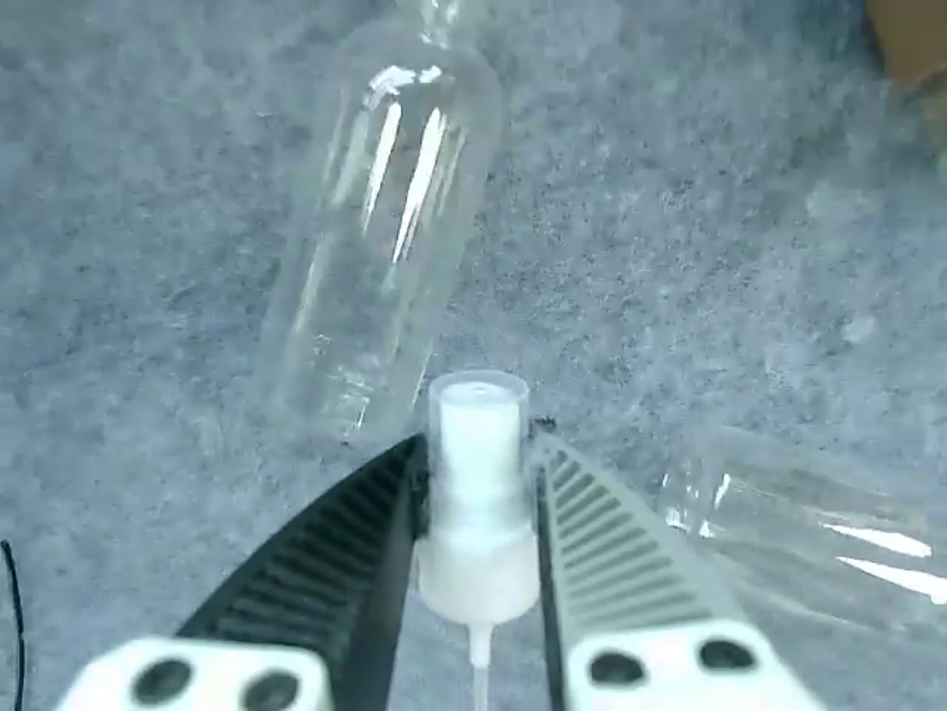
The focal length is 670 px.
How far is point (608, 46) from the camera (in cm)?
16.5
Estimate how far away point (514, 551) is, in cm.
12.4
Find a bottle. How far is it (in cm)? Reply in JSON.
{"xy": [409, 125], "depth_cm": 17.6}
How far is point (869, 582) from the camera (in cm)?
18.9
